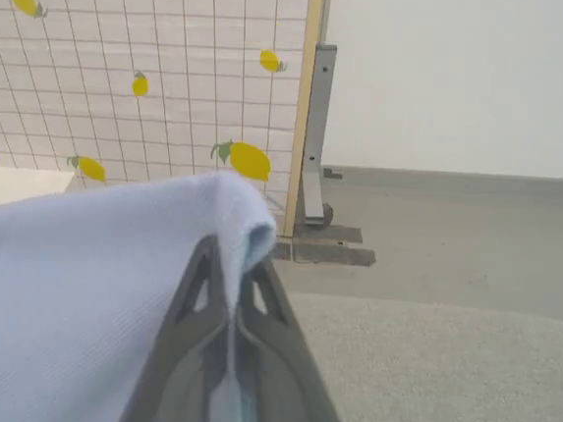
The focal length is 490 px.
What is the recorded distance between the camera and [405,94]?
0.965 meters

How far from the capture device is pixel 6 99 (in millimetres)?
803

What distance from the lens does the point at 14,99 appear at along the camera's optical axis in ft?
2.635

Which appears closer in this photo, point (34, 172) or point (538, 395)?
point (538, 395)

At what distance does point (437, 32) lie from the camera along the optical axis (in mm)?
883

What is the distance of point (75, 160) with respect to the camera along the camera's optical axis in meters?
0.890

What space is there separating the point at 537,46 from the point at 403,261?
443 millimetres

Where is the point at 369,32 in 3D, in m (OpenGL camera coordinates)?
(0.155, 0.317, -0.885)

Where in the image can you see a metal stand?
(315,147)

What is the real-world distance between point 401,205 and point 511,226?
21.6cm

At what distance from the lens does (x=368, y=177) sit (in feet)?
3.596

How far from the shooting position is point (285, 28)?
0.714m

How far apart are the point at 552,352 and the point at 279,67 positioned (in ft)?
1.682

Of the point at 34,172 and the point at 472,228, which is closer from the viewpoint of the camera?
the point at 34,172

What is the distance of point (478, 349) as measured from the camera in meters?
0.467

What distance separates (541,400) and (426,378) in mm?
93

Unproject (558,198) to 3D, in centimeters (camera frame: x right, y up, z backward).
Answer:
(59.1, 2.7, -112.5)

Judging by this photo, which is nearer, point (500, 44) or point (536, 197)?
point (500, 44)
